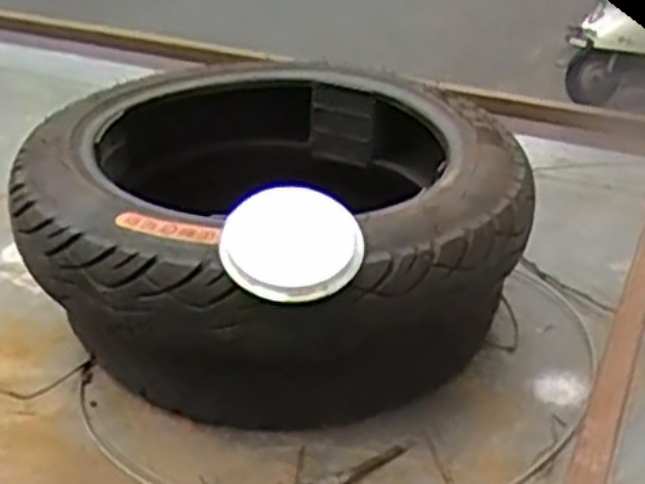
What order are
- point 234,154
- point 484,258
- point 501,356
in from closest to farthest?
point 484,258 < point 501,356 < point 234,154

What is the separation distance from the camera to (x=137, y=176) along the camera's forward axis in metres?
0.72

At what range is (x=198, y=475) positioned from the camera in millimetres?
571

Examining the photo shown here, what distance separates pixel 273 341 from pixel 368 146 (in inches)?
10.94

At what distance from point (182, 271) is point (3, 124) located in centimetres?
61.3

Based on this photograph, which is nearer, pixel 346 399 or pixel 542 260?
pixel 346 399

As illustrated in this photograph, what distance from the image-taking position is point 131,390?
626 millimetres

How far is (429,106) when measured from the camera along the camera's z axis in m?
0.71

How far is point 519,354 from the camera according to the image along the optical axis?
685mm

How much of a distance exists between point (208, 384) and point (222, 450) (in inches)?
1.80

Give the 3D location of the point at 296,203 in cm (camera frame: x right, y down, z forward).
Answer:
(-1.5, -2.2, 51.7)

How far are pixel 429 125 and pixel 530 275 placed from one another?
0.16 meters

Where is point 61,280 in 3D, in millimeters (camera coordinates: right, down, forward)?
(-156, 23, 545)

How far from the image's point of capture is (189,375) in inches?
23.04

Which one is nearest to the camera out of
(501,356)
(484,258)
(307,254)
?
(307,254)

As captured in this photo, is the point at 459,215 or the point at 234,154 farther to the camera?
the point at 234,154

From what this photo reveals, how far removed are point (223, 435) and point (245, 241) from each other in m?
0.17

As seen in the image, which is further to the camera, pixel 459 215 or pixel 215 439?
pixel 215 439

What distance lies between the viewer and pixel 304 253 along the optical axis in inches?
19.81

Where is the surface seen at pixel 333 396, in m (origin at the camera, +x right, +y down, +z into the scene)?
(0.007, 0.104, 0.614)

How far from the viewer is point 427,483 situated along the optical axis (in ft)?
1.88

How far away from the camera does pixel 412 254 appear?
0.53 metres

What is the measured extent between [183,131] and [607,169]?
488 mm
